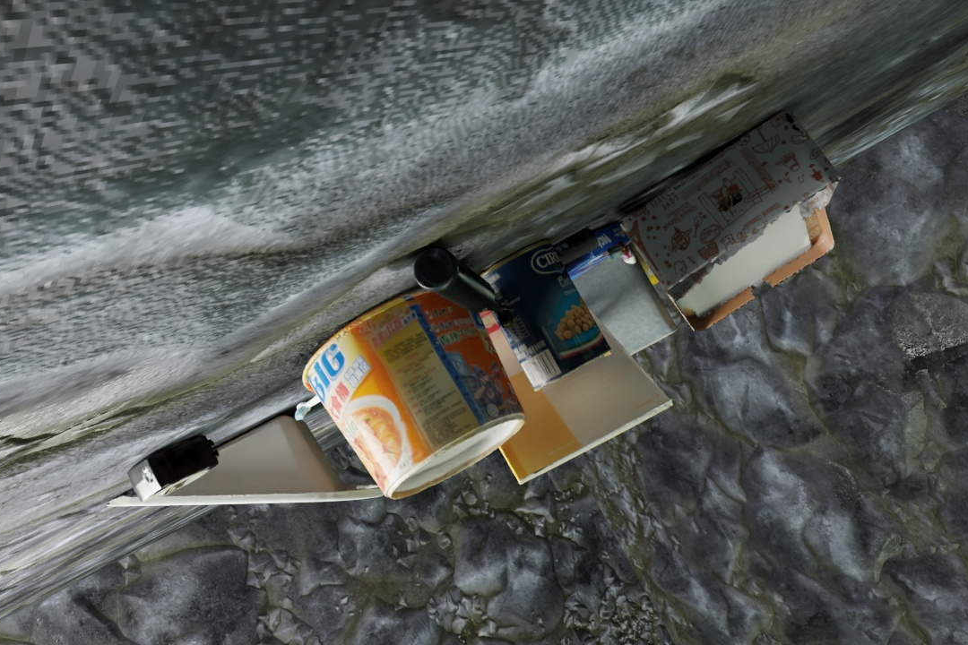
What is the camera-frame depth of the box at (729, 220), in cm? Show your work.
Opposite edges: (650, 279), (831, 164)
Physical span across the view: about 21.3 cm
Span in pixels = sqrt((831 - 650)^2 + (279 - 164)^2) = 214 px
Focal length: about 820 px
Distance from the camera = focal length * physical span / span in pixels = 820 * 21.3 / 214 = 81.6 cm
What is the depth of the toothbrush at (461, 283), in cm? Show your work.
Opposite edges: (414, 261), (509, 311)
Physical span across the view: about 7.5 cm
Span in pixels = sqrt((509 - 414)^2 + (311 - 261)^2) = 107 px
Distance from the camera = focal length * physical span / span in pixels = 820 * 7.5 / 107 = 57.5 cm
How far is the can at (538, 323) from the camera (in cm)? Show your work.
Opposite edges: (509, 256), (574, 370)
Physical span across the view: about 11.3 cm
Span in pixels = sqrt((574 - 509)^2 + (370 - 256)^2) = 131 px
Distance from the camera = focal length * physical span / span in pixels = 820 * 11.3 / 131 = 70.7 cm
